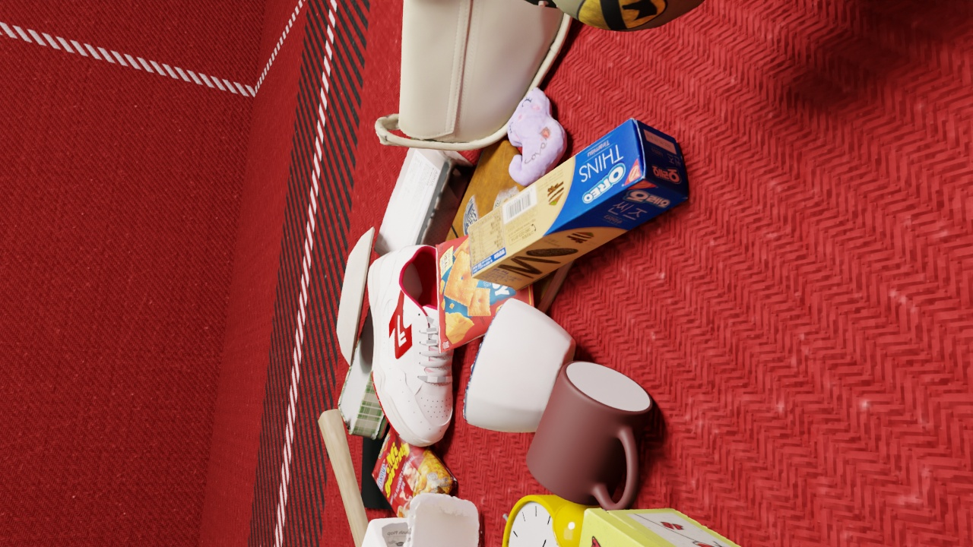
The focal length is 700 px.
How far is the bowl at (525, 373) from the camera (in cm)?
60.0
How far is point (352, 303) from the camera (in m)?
0.922
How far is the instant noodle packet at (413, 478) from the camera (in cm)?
83.0
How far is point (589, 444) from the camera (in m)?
0.485
